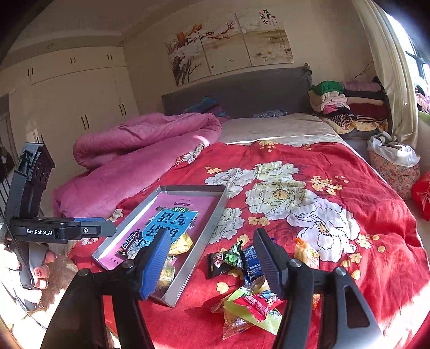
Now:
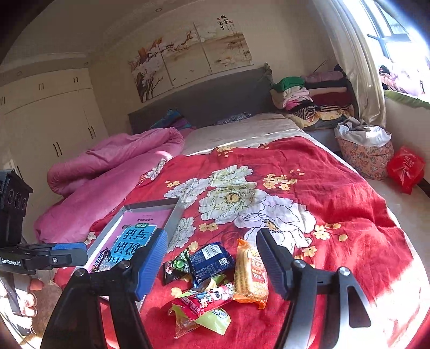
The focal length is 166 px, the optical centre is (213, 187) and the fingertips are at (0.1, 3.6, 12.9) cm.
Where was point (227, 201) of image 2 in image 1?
[276, 197]
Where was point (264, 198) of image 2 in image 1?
[315, 199]
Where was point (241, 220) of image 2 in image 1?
[294, 218]
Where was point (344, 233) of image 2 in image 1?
[382, 245]
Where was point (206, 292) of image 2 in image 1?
[269, 291]
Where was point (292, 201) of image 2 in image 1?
[341, 206]
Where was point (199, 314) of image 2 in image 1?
[265, 315]
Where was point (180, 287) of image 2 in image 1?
[227, 282]
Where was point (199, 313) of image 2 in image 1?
[266, 313]
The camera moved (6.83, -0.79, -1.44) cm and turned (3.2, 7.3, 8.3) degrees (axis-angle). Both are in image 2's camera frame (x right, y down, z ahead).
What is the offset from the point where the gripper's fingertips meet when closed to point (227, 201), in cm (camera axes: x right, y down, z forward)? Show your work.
Match in image 1: (276, 197)
Lens distortion: too large to triangulate
Depth by eye ≈ 39.4 cm
Right of the camera = (x − centre x) × depth / focal length = (227 − 213) × 39.4 / 166 = 3.3 cm
Down from the camera = (y − centre y) × depth / focal length = (201 − 187) × 39.4 / 166 = 3.3 cm
From the fingertips = (right, down, depth) − fingertips = (3.3, 3.3, 39.4) − (0.1, 3.6, 12.9) = (3.2, -0.3, 26.5) cm
Would closing now pinch that exact spot? no
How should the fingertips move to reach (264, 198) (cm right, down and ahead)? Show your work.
Match in image 1: (315, 199)
Lens distortion: too large to triangulate
Depth by eye ≈ 33.0 cm
Right of the camera ≈ 10.5 cm
Down from the camera ≈ 2.2 cm
From the fingertips = (right, down, depth) − fingertips = (10.5, 2.2, 33.0) − (0.1, 3.6, 12.9) = (10.4, -1.4, 20.1) cm
Would closing now pinch that exact spot? no
